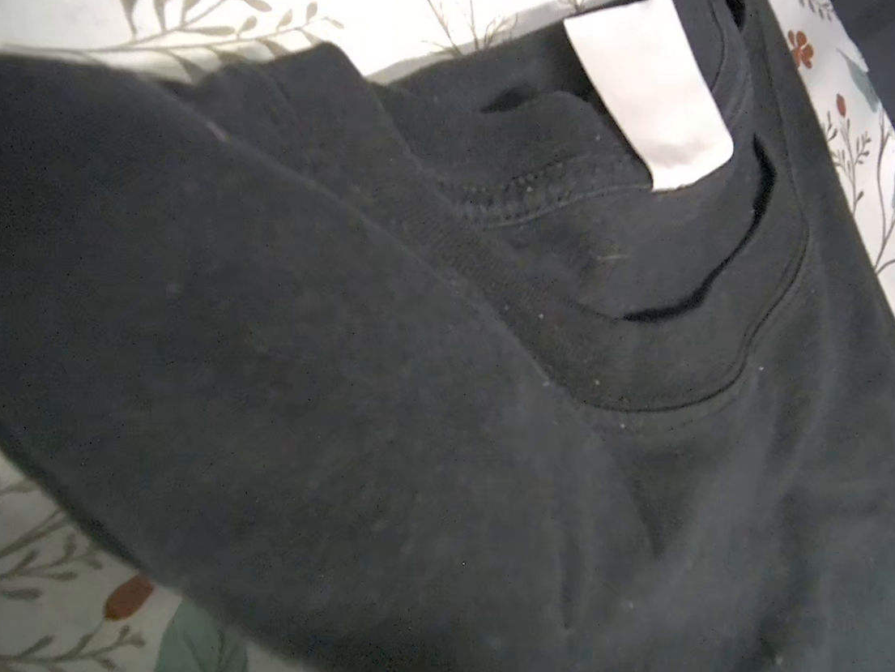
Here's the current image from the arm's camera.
true length of the white label ... 5.7 centimetres
depth to the white label ... 15.5 centimetres
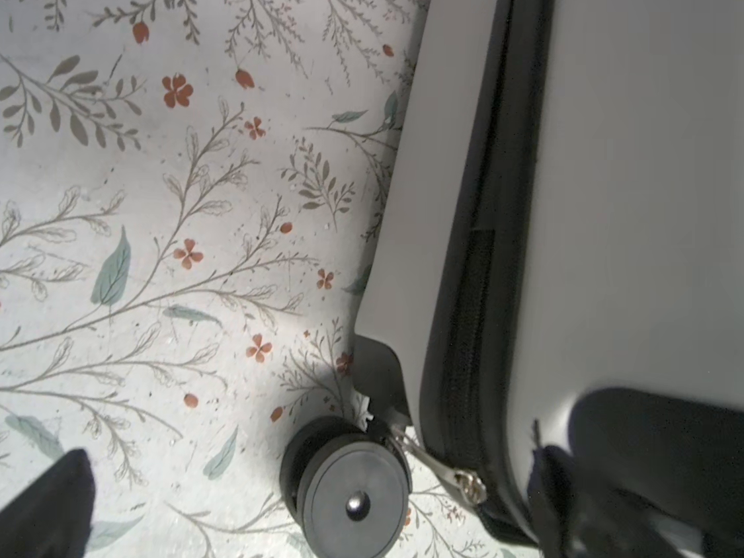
depth to the wheel at (343, 475) ... 22.0 centimetres
